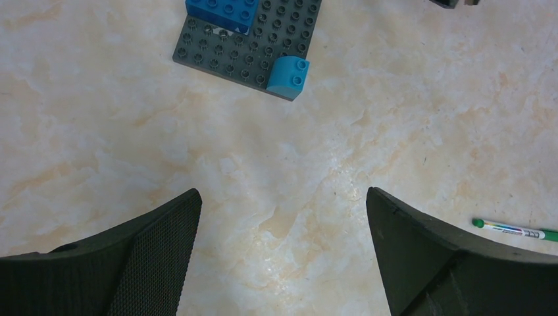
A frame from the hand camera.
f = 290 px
Prompt: the spot at pixel [18, 127] vs the spot at pixel [497, 75], which is further away
Tell me briefly.
Response: The spot at pixel [497, 75] is further.

Prompt: Looking at this photo, what's the depth of the spot at pixel [442, 49]? Tell me briefly.
Response: I'd say 35.6 centimeters.

Prompt: what is distance between the spot at pixel [18, 127] and the spot at pixel [49, 26]
Tell me briefly.
Response: Best guess: 9.7 centimeters.

